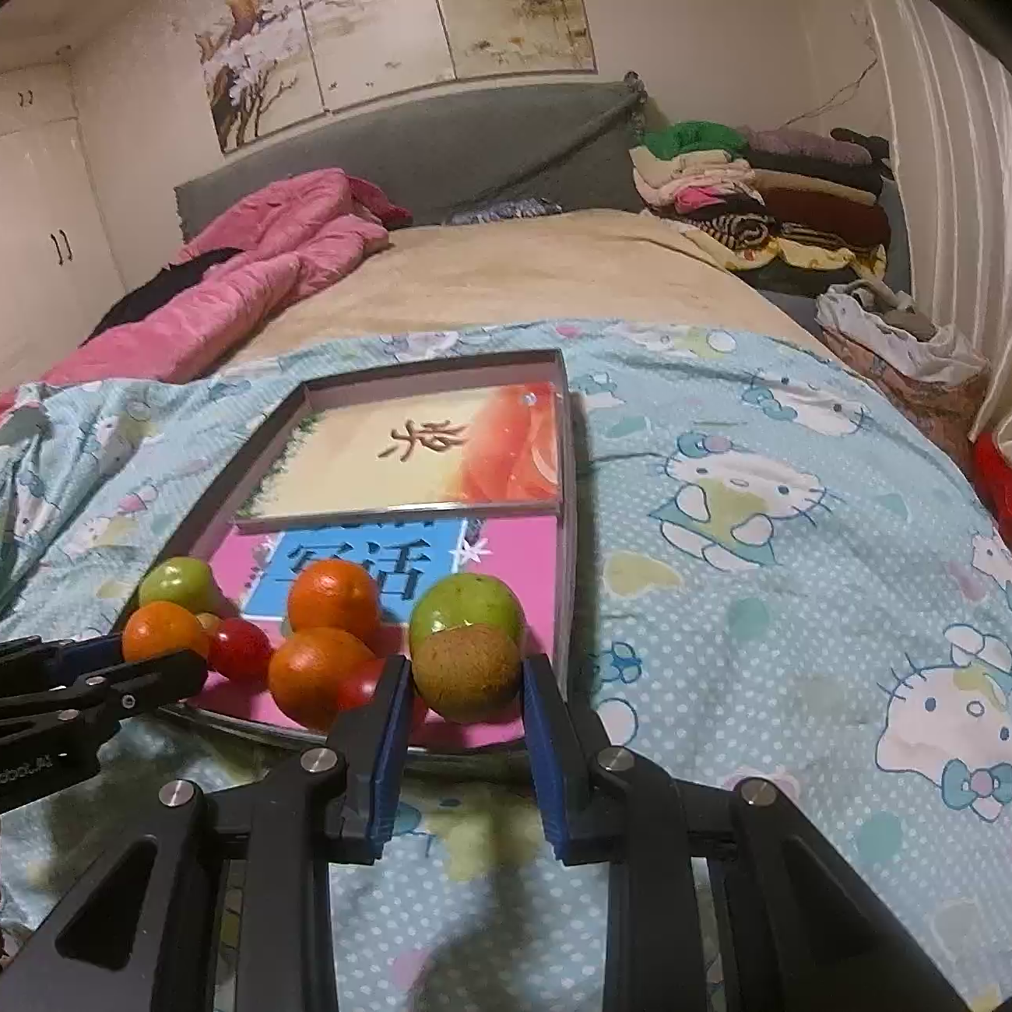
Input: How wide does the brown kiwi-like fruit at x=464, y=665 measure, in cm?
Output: Something like 2.5 cm.
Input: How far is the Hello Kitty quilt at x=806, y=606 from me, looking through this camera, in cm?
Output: Looks like 17.3 cm.
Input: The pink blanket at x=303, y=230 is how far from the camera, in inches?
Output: That's 48.0 in.
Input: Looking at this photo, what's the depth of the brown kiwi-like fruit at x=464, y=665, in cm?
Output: Estimated at 11.0 cm.
